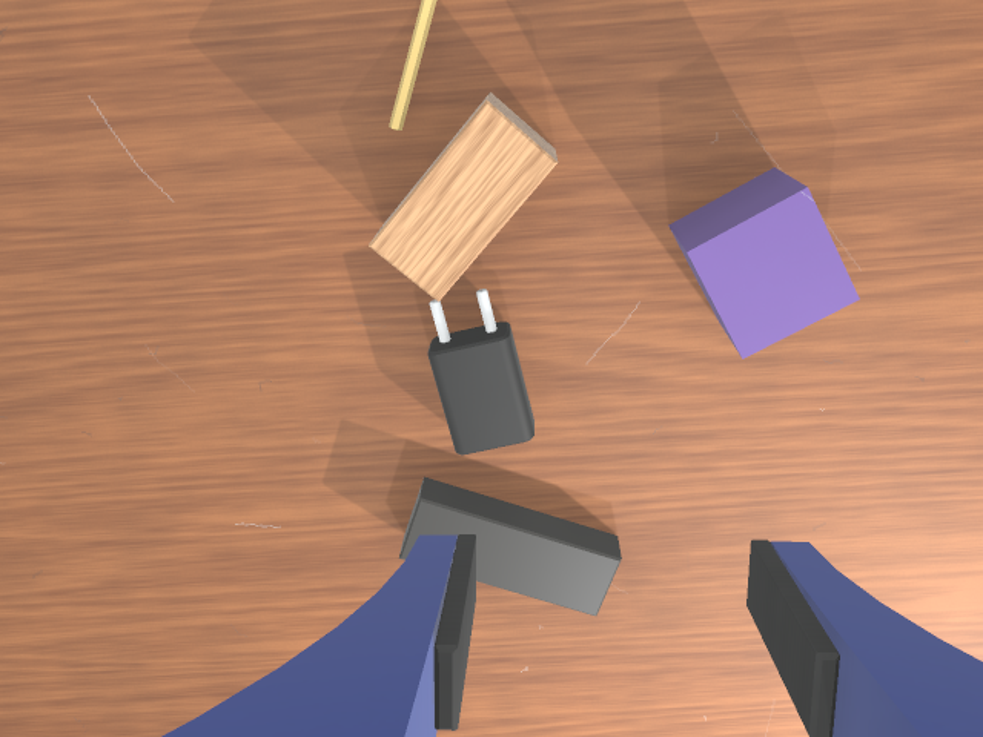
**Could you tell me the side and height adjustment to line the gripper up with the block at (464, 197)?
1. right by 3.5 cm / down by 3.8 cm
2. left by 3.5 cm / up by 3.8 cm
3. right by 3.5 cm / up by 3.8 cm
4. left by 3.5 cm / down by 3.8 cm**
2

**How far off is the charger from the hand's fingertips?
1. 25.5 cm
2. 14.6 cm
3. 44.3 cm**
1

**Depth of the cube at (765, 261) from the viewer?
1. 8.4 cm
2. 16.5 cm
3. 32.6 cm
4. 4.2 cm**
3

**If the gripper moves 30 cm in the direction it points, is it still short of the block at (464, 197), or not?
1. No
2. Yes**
1

